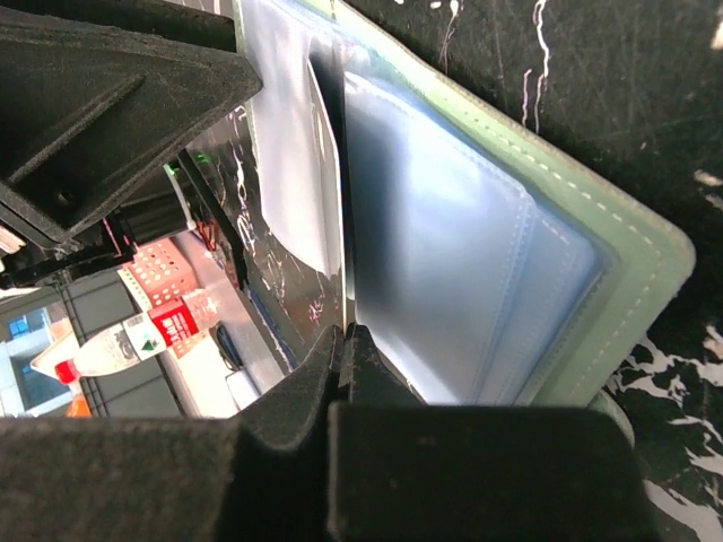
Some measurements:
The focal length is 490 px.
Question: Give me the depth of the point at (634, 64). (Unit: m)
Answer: ~0.067 meters

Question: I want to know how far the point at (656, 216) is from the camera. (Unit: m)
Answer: ~0.070 meters

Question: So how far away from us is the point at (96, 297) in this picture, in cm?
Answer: ~241.9 centimeters

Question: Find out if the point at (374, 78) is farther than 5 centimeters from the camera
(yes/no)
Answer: yes

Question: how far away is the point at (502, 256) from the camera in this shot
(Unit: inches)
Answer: ~3.9 inches

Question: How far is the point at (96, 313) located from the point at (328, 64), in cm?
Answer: ~258.8 centimeters

